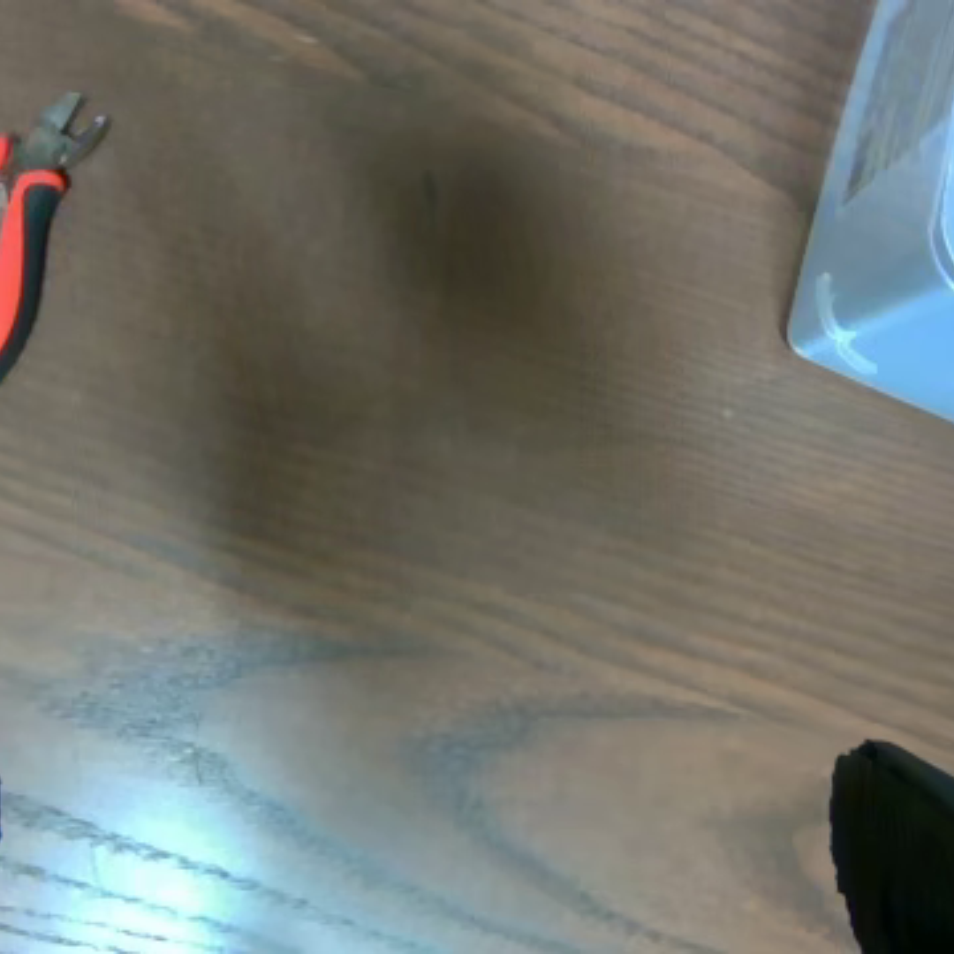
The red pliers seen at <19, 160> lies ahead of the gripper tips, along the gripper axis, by 0.22 m.
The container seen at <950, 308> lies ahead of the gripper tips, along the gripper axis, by 0.15 m.
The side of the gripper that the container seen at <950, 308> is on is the right.
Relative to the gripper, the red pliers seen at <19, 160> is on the left.
